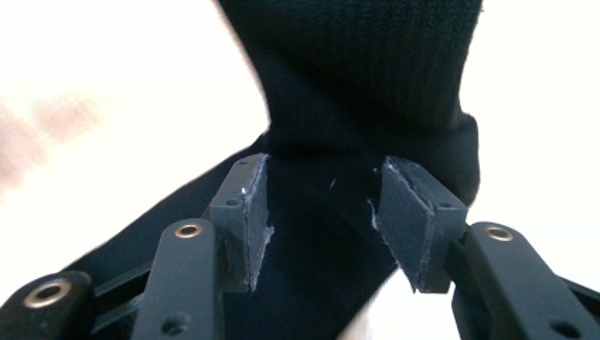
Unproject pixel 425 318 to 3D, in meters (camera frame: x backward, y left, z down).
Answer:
(-0.130, -0.054, 0.063)

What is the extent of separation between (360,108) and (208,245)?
0.064 metres

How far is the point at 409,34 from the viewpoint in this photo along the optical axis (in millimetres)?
78

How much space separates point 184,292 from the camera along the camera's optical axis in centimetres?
5.0

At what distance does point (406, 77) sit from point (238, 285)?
0.234ft

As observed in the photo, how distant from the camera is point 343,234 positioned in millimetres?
123

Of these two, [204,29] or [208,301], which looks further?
[204,29]

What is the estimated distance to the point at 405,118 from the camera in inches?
3.86

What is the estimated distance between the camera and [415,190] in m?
0.076

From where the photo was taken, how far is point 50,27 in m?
0.220

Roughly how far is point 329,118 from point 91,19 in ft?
0.747

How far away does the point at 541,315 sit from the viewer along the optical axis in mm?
46

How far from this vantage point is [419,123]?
0.327 feet

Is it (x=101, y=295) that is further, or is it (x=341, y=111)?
(x=341, y=111)

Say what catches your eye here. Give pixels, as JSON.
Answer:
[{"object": "sock", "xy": [354, 70]}]

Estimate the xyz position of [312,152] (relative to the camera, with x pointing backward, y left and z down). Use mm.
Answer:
(-118, -5, -7)

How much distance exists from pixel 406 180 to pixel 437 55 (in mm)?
35

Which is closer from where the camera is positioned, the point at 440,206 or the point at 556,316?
the point at 556,316
